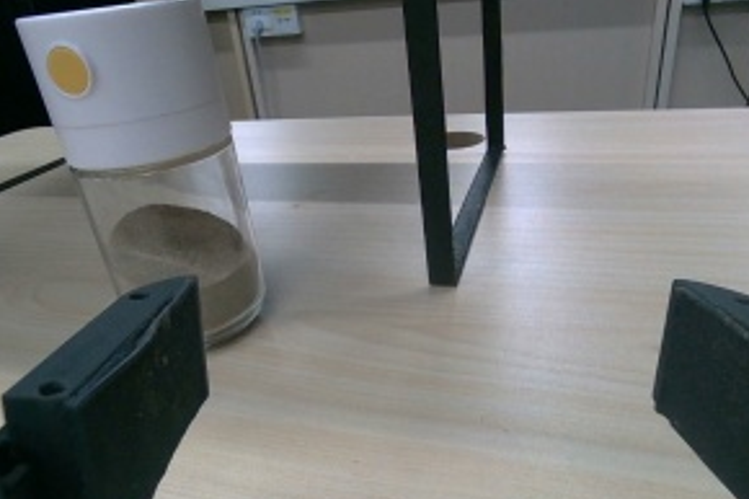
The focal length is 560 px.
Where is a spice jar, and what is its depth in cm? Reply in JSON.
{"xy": [145, 161], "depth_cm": 23.8}
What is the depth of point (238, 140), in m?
0.636
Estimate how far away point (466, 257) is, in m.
0.344
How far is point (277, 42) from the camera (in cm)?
153.3
